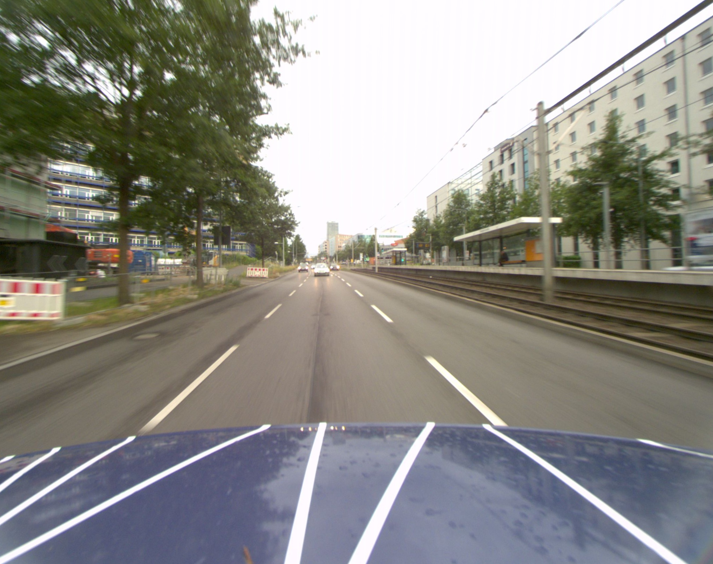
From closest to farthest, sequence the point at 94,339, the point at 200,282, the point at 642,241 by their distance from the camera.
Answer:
the point at 94,339, the point at 200,282, the point at 642,241

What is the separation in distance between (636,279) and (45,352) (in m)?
17.7

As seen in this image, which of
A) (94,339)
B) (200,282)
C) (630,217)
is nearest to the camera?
(94,339)

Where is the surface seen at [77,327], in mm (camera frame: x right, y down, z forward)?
(-6995, 1138, 7308)

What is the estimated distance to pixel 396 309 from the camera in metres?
10.8

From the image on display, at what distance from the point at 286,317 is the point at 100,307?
639 centimetres

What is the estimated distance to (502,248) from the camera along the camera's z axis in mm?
26455

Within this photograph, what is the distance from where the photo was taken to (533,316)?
9394 mm

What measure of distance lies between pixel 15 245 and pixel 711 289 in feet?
90.9

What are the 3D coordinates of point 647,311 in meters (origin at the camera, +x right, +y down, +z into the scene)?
(9.21, 0.91, 11.40)

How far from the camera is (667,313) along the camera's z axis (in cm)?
1093

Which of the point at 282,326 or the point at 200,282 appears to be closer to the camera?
the point at 282,326

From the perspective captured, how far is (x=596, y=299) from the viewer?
1378cm

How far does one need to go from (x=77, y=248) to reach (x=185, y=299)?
403 inches

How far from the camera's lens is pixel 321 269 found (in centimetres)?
3585

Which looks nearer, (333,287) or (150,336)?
(150,336)

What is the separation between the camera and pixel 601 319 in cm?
897

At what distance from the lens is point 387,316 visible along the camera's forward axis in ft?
31.1

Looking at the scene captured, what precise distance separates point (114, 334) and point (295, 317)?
4.66 m

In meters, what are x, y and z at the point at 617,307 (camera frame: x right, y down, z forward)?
(9.05, 0.84, 12.40)

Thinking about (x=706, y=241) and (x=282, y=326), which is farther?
(x=706, y=241)

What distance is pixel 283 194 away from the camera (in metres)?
18.1

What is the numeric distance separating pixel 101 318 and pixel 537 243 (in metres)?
23.0
